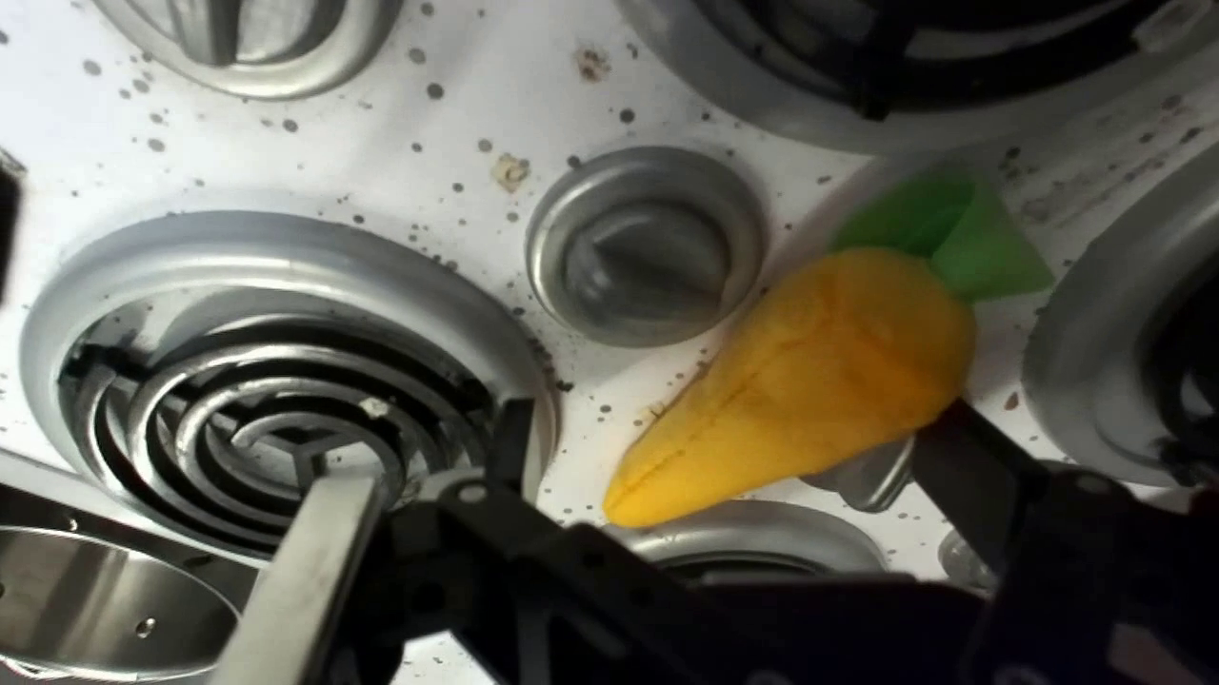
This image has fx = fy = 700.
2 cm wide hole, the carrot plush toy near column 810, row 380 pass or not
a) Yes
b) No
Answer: b
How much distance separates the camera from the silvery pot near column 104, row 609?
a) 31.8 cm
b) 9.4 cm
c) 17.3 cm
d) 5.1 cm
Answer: a
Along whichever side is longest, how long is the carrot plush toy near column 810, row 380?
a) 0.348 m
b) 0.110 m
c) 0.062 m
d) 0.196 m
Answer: b
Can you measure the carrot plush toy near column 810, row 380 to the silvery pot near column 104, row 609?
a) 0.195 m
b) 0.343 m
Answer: b
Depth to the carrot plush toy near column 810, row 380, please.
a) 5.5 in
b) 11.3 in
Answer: a
